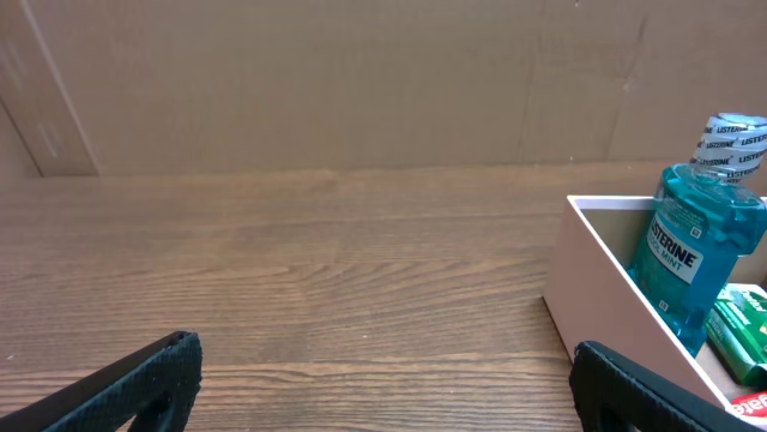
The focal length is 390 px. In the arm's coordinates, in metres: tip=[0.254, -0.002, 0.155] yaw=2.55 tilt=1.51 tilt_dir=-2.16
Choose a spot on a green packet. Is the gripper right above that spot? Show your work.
Green packet: at (742, 324)
Where the gripper would land: below the image
Gap right in the image ≈ 0.262 m
Gap up in the image ≈ 0.141 m
Image right, in the arm's axes = (cos(yaw), sin(yaw)) = (cos(2.55), sin(2.55)) = (-0.830, 0.558)
Image up, in the arm's axes = (-sin(yaw), cos(yaw)) = (-0.558, -0.830)
Move = gap right · image right + gap up · image up = 0.262 · (-0.830, 0.558) + 0.141 · (-0.558, -0.830) = (-0.296, 0.029) m
New position = tip + move = (0.254, -0.002) + (-0.296, 0.029) = (-0.042, 0.027) m
Length of the move = √((-0.296)² + 0.029²) = 0.297 m
Lined up (within 0.02 m)? 0.297 ≥ 0.02, so no
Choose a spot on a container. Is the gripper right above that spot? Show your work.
Container: at (596, 294)
Where the gripper would land: below the image
Gap right in the image ≈ 0.138 m
Gap up in the image ≈ 0.129 m
Image right, in the arm's axes = (cos(yaw), sin(yaw)) = (cos(2.55), sin(2.55)) = (-0.830, 0.558)
Image up, in the arm's axes = (-sin(yaw), cos(yaw)) = (-0.558, -0.830)
Move = gap right · image right + gap up · image up = 0.138 · (-0.830, 0.558) + 0.129 · (-0.558, -0.830) = (-0.187, -0.030) m
New position = tip + move = (0.254, -0.002) + (-0.187, -0.030) = (0.067, -0.032) m
Length of the move = √((-0.187)² + (-0.030)²) = 0.189 m
Lined up (within 0.02 m)? 0.189 ≥ 0.02, so no
